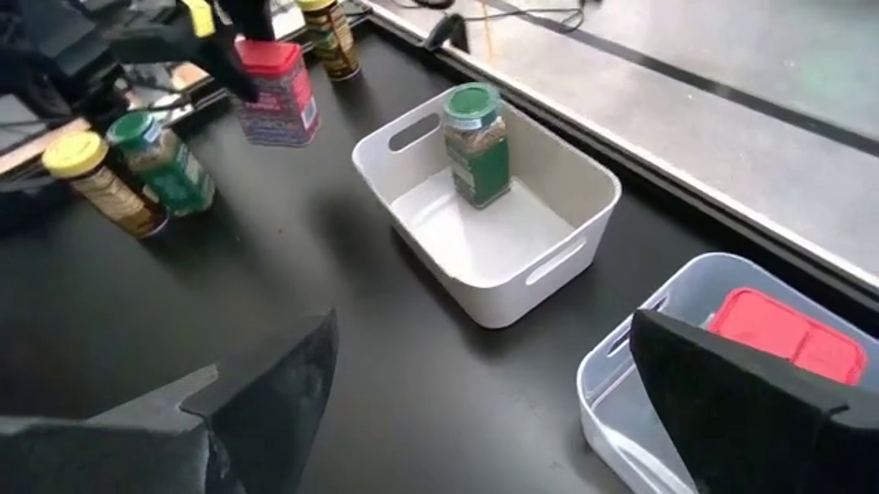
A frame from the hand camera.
### If a visual-servo error is the green-lidded jar located at (x=474, y=128)'s pixel position minus the red lid located at (x=269, y=56)'s, does the x part of that error point left or right?
right

### A person stands opposite the camera, facing it. Is 'reach left from the green-lidded jar located at (x=474, y=128)' the right advice for getting the red lid located at (x=269, y=56)?
no

